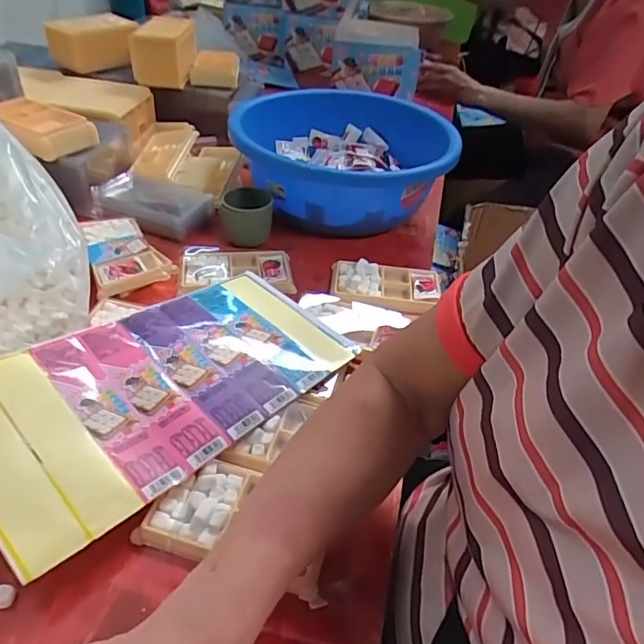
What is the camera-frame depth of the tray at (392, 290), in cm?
63.0
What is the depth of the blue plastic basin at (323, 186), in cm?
75.4
